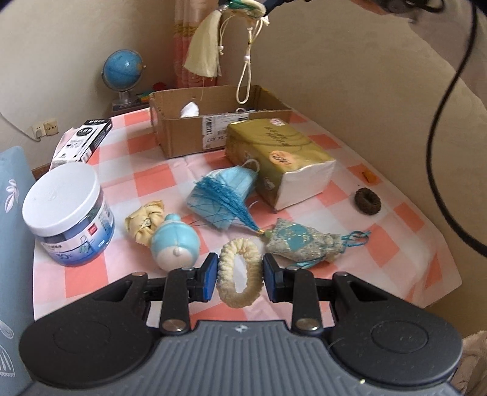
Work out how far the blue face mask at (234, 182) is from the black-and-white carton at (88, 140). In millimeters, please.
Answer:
Roughly 291 mm.
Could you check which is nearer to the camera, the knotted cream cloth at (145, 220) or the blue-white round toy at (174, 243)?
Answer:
the blue-white round toy
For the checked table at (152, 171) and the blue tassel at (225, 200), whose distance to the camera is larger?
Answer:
My answer is the checked table.
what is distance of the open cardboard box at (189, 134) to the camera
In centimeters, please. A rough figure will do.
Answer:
32 cm.
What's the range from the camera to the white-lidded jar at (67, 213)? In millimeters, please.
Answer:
Approximately 160 mm.
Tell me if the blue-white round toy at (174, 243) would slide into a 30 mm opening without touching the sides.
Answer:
no
